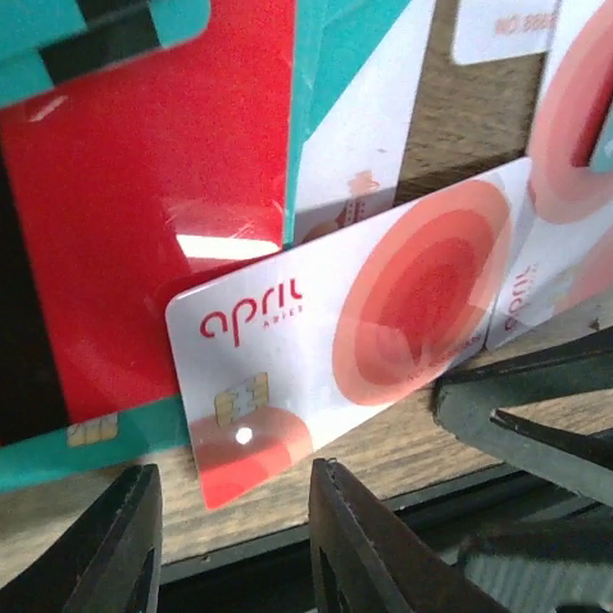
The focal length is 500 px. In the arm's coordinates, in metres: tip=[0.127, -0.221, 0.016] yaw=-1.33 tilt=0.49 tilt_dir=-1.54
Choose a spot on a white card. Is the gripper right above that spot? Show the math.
White card: pixel (303, 343)
Going straight down, the gripper lands at: (218, 464)
Error right in the image ≈ 0.019 m
Error up in the image ≈ 0.023 m
Image right, in the arm's axes = (cos(yaw), sin(yaw)) = (cos(-1.33), sin(-1.33)) = (0.238, -0.971)
Image up, in the arm's axes = (-sin(yaw), cos(yaw)) = (0.971, 0.238)
Move = error right × image right + error up × image up = 0.019 × (0.238, -0.971) + 0.023 × (0.971, 0.238) = (0.027, -0.013) m
Target = tip + move = (0.127, -0.221) + (0.027, -0.013) = (0.154, -0.234) m
Length of the move = √(0.027² + (-0.013)²) = 0.030 m
Lined up (within 0.02 m)? 0.030 ≥ 0.02, so no
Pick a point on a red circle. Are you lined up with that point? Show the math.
Red circle: pixel (568, 193)
Going straight down, the gripper lands at: (218, 464)
Error right in the image ≈ 0.095 m
Error up in the image ≈ 0.040 m
Image right, in the arm's axes = (cos(yaw), sin(yaw)) = (cos(-1.33), sin(-1.33)) = (0.238, -0.971)
Image up, in the arm's axes = (-sin(yaw), cos(yaw)) = (0.971, 0.238)
Move = error right × image right + error up × image up = 0.095 × (0.238, -0.971) + 0.040 × (0.971, 0.238) = (0.061, -0.083) m
Target = tip + move = (0.127, -0.221) + (0.061, -0.083) = (0.188, -0.304) m
Length of the move = √(0.061² + (-0.083)²) = 0.103 m
Lined up (within 0.02 m)? 0.103 ≥ 0.02, so no
